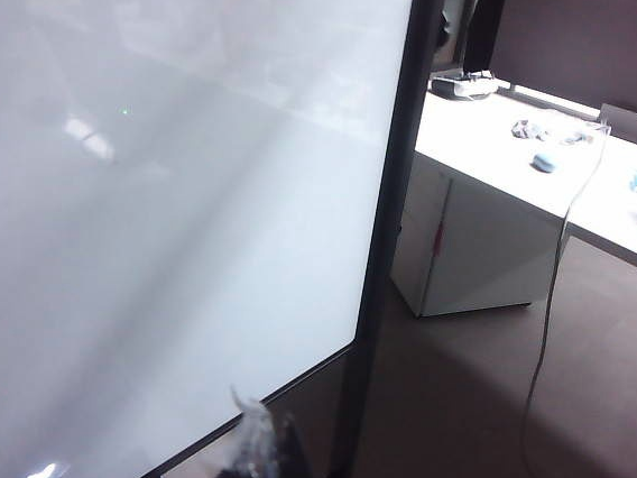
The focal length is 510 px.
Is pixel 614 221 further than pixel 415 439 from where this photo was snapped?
No

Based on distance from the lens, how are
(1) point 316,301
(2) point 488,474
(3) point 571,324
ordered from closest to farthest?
(1) point 316,301 < (2) point 488,474 < (3) point 571,324

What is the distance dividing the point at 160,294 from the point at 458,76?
146.8cm

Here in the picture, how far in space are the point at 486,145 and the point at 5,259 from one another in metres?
1.157

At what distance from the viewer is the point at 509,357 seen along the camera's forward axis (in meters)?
1.742

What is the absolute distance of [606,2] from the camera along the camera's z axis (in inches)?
55.54

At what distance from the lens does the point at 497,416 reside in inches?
60.05

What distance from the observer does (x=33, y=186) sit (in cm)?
33.3

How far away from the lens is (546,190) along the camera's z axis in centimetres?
107.5

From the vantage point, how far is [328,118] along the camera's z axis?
0.497 m

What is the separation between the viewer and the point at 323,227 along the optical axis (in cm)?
57.0

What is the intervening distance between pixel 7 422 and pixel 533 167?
1.114 metres

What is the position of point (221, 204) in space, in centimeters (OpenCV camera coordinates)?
(-8.6, -3.0, 45.0)

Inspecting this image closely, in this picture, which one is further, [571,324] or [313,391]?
[571,324]

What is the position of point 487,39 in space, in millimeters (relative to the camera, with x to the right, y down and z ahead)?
(586, -692, 1762)

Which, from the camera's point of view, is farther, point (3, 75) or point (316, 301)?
point (316, 301)

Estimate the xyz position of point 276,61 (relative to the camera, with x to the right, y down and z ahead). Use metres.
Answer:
(-0.035, -0.148, 0.423)

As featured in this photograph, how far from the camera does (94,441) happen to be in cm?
47.2

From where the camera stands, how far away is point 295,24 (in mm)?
421

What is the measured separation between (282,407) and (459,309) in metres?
0.770

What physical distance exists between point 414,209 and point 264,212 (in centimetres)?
132.4

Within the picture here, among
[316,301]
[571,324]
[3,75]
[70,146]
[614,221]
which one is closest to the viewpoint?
[3,75]

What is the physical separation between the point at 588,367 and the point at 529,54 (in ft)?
3.469
